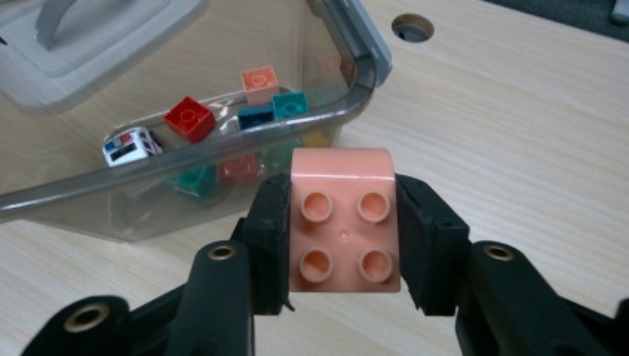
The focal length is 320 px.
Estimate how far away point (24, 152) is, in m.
0.305
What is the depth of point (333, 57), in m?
0.218
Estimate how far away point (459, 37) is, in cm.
36.8
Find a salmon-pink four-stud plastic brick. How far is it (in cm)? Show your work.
Pixel: (343, 244)
Edges: (344, 149), (344, 291)
Size in the image = 291 - 149 = 142 px
True size: about 4.7 cm
Distance from the camera = focal length * true size / size in the image = 320 * 4.7 / 142 = 10.6 cm
